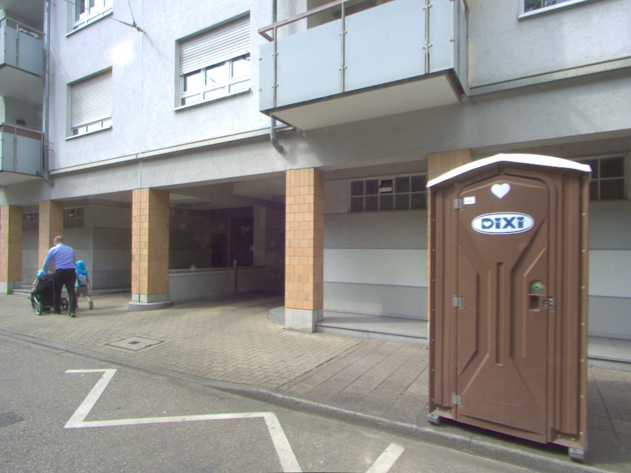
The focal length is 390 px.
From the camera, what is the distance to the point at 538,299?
9.60 ft

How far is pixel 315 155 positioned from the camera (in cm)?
682

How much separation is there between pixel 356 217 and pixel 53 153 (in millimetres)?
9436

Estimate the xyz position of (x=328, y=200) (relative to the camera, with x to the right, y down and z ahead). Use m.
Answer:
(0.26, -0.72, 8.17)

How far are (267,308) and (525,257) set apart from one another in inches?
262

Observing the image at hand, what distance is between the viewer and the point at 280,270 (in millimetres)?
13655

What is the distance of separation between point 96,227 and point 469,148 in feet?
38.4

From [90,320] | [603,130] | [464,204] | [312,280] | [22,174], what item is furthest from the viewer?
[22,174]

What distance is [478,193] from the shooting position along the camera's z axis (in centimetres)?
314

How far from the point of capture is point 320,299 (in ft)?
22.8

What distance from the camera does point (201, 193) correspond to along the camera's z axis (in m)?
10.5

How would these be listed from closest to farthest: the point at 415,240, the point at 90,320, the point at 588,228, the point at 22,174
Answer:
1. the point at 588,228
2. the point at 415,240
3. the point at 90,320
4. the point at 22,174

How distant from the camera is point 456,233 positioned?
128 inches

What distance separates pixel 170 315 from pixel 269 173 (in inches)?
145

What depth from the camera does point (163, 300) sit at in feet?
30.7

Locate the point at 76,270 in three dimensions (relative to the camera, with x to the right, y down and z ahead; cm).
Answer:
(-539, 73, 865)

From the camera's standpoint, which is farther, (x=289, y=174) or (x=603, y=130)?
(x=289, y=174)

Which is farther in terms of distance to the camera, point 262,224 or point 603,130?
point 262,224

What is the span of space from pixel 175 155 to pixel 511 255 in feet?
24.8

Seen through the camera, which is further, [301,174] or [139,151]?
[139,151]

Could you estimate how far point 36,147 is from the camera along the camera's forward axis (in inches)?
443

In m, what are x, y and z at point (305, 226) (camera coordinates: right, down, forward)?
(-0.17, -0.16, 6.86)

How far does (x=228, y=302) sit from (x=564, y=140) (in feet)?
25.7
